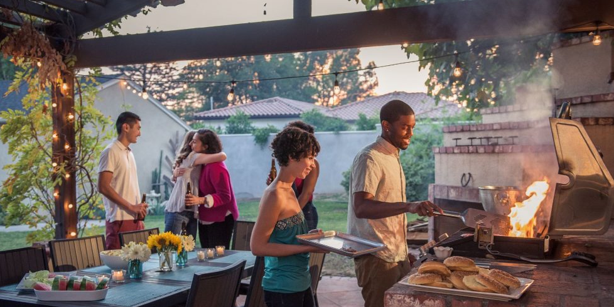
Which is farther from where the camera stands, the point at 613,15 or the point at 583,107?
the point at 583,107

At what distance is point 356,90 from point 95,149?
95.4ft

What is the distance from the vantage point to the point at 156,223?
1304cm

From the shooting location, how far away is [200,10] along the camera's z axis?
21.5 ft

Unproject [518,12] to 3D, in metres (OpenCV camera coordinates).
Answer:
(1.68, -1.12, 4.42)

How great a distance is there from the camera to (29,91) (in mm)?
6081

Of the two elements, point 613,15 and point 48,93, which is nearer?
point 613,15

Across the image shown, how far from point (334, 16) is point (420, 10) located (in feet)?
2.43

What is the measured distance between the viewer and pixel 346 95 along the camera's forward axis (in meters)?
34.7

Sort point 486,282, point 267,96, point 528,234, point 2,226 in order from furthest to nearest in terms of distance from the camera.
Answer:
point 267,96
point 2,226
point 528,234
point 486,282

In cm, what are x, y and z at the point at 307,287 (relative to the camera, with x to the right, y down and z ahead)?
(0, 67, 277)

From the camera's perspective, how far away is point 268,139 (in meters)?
18.2

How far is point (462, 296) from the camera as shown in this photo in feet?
6.44

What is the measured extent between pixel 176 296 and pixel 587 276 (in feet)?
6.68

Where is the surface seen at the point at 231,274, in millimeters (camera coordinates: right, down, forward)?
(-398, 643, 2953)

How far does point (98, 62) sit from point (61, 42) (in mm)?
436

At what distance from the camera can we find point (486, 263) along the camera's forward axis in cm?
257

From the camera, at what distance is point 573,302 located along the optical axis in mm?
1885

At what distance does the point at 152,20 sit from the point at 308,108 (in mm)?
18781

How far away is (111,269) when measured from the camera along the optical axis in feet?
12.1

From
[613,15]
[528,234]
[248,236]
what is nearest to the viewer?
[528,234]

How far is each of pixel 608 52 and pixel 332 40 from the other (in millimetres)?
2765

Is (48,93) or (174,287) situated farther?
(48,93)
